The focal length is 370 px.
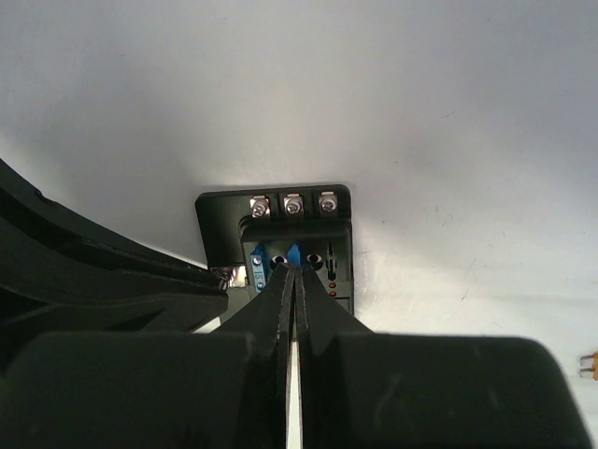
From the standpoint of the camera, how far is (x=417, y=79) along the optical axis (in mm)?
143

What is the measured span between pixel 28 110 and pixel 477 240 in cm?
21.0

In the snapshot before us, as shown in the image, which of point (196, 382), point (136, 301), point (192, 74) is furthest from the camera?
point (192, 74)

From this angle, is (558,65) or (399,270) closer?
(558,65)

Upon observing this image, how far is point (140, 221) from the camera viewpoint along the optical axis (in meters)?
0.179

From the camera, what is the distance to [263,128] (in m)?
0.155

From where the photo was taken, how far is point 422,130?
15.1 centimetres

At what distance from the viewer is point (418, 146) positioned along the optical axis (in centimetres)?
15.4

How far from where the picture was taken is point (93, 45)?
5.69 inches

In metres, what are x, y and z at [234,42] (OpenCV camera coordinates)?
(-0.026, -0.071, 0.141)

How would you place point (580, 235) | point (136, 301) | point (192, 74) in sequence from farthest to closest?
point (580, 235) → point (192, 74) → point (136, 301)

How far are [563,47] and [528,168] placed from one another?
0.047 metres

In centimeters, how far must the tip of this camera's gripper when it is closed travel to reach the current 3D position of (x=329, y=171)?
4.7

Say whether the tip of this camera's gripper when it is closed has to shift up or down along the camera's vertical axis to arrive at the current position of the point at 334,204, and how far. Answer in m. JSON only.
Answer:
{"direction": "up", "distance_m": 0.028}

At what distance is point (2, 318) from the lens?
0.305 feet

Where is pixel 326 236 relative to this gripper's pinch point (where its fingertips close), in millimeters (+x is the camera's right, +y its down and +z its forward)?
(16, -14, 5)

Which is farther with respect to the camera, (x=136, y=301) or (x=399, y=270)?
(x=399, y=270)

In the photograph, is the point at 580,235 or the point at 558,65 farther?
the point at 580,235

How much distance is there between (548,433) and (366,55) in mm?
138

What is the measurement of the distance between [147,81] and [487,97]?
13.7 cm

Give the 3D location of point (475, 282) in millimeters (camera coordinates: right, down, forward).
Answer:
(86, 28, 182)

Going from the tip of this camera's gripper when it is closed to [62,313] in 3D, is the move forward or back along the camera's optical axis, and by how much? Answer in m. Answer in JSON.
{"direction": "back", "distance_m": 0.045}

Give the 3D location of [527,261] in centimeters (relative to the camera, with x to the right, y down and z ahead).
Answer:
(10.9, 1.7, 17.5)

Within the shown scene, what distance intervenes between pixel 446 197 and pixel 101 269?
139 mm

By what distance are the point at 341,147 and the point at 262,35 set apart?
5.3 cm

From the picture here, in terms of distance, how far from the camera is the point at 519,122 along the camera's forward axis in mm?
147

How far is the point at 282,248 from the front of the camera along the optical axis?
0.156 meters
